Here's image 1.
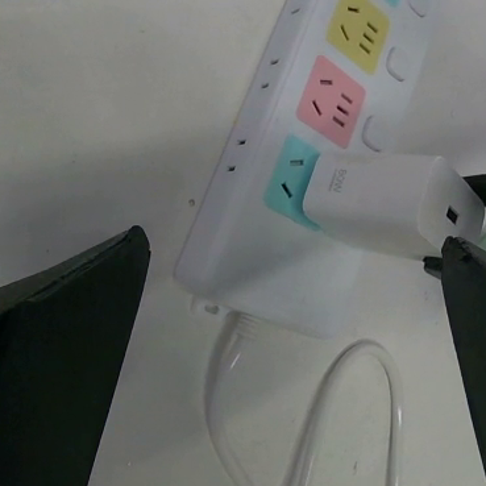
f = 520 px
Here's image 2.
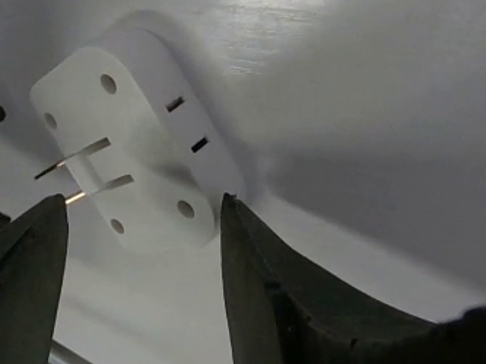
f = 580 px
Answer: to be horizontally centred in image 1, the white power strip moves left.
